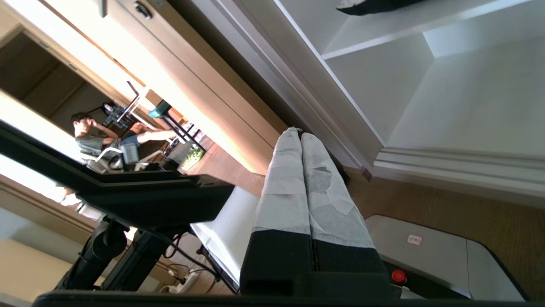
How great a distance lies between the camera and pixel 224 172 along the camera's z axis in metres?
2.343

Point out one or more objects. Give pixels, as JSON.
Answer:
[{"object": "brown floor", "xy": [460, 213]}]

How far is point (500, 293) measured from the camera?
0.448 metres

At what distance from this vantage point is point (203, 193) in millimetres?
305
